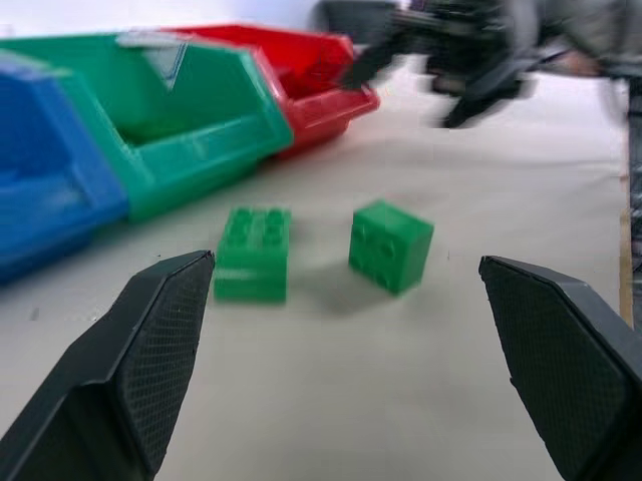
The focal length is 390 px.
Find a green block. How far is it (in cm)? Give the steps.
Location: (391, 239)
Edge pixels: (352, 230), (424, 264)
Size in the image = √((424 - 352)² + (264 - 230)²) = 80 px
True size ≈ 3.7 cm
Distance from the camera = focal length × true size / size in the image = 390 × 3.7 / 80 = 18.0 cm
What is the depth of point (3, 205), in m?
0.149
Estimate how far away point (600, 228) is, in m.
0.239
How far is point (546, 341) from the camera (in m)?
0.074
